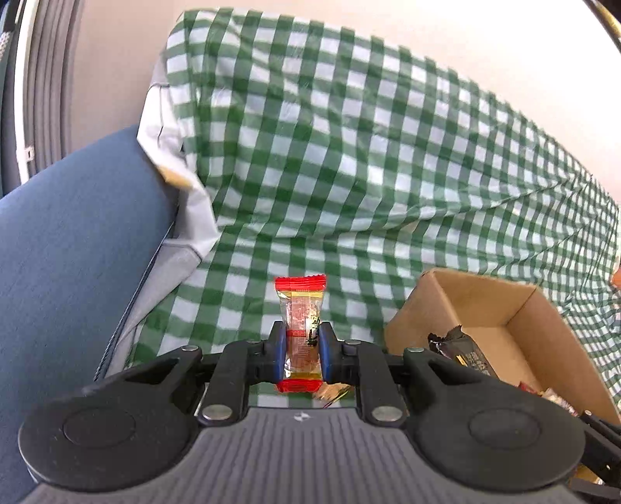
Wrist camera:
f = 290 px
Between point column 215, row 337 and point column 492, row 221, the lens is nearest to point column 215, row 337.
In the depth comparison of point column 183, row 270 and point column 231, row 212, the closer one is point column 183, row 270.
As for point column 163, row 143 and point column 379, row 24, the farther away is point column 379, row 24.
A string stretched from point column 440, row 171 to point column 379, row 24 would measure 36 cm.
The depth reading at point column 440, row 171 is 53 cm.
